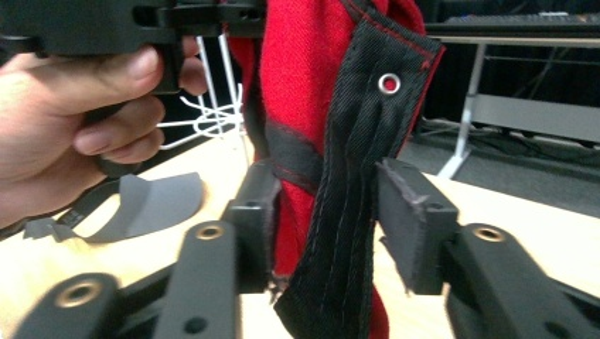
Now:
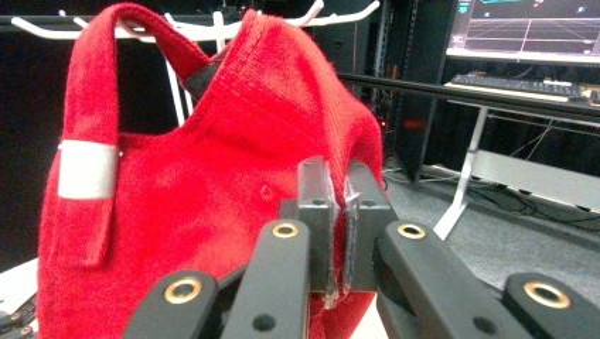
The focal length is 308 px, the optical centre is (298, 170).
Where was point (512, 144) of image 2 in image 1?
[513, 86]
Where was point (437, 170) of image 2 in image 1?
[440, 123]
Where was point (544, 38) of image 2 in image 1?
out of view
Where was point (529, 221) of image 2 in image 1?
[533, 162]
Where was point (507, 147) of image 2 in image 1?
[507, 89]
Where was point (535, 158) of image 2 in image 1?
[538, 97]
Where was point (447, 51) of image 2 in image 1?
out of view
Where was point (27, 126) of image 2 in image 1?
hidden
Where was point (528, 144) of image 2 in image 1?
[529, 85]
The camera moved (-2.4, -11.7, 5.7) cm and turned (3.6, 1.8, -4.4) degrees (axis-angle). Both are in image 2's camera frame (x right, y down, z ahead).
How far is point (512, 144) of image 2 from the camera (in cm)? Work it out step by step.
Match in image 1: (513, 86)
Lens distortion: small
With the camera's turn undone = (513, 86) rotated by (-3.6, -1.8, 4.4) degrees = (501, 124)
Shift in y = 124 − 144 = -20 px
Pixels from centre = 124 − 170 = -46 px
Depth = (focal length × move down − pixels from centre × move ahead) ÷ shift = (308 × (-11.7) − (-46) × 5.7) ÷ (-20) = (-3603.6 − (-262.2)) ÷ (-20) = -3341.4 ÷ (-20) = 167.1 cm
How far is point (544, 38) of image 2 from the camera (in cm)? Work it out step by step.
Match in image 1: out of view, so can't triangulate
Depth ≈ 119.7 cm
